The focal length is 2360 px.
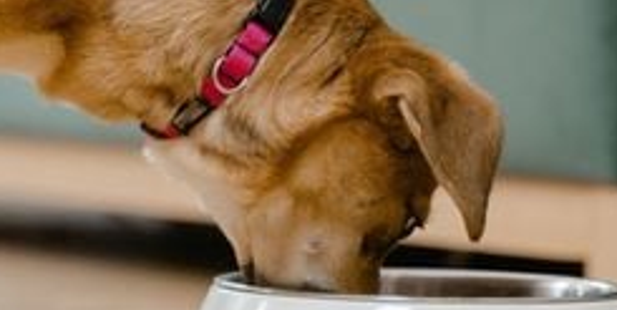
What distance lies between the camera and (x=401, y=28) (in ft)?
10.0

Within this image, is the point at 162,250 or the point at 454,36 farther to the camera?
the point at 162,250

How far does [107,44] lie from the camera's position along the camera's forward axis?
2341mm

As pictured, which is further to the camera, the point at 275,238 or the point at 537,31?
the point at 537,31

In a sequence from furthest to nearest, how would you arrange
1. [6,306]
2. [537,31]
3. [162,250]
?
[162,250] → [6,306] → [537,31]

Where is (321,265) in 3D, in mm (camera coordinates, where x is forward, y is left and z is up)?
(2340, -12, -110)

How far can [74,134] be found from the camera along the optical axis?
12.3 feet

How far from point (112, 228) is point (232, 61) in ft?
8.87

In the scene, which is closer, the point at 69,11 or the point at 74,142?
the point at 69,11

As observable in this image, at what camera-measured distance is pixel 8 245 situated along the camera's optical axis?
4.50m

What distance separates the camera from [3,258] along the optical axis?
4.23 metres

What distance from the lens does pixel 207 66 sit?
2336mm

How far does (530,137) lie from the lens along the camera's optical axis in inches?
114

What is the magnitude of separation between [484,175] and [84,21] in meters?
0.46

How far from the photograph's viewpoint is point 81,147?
383cm

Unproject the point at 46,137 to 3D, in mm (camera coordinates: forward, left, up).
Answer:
(3837, 426, 29)

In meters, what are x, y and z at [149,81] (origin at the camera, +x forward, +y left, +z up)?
(2.36, 0.16, 0.07)

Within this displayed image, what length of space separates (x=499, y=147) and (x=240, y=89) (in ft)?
1.01

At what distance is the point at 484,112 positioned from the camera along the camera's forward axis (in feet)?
7.05

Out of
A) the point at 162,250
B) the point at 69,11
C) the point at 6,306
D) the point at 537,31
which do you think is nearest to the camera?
the point at 69,11

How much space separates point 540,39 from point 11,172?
143 cm

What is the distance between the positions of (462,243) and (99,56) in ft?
2.96

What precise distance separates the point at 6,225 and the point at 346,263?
276 cm
